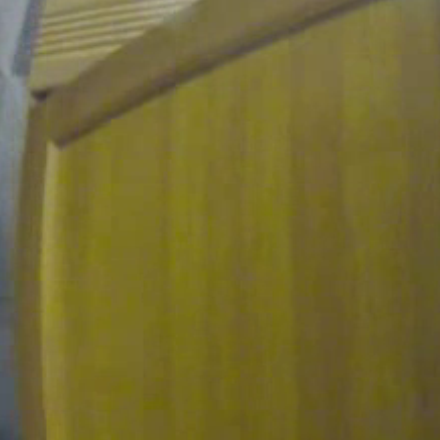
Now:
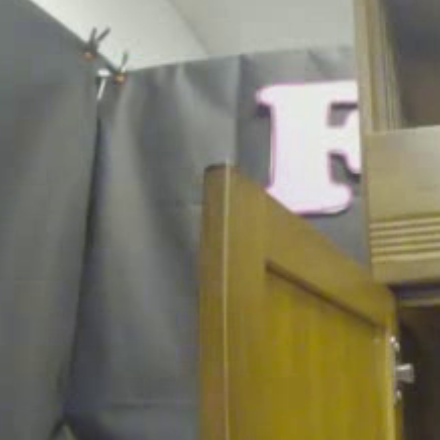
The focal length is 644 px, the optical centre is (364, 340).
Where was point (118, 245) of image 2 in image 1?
out of view
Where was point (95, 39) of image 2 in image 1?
out of view
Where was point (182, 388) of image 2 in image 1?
out of view
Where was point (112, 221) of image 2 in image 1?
out of view
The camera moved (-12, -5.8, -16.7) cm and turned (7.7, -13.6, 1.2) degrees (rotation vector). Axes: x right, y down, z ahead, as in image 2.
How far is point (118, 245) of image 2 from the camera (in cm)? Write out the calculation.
Match in image 1: out of view, so can't triangulate
Depth by eye ≈ 122.6 cm
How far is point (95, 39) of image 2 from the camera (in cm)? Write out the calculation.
Match in image 1: out of view, so can't triangulate
Depth by eye ≈ 147.9 cm
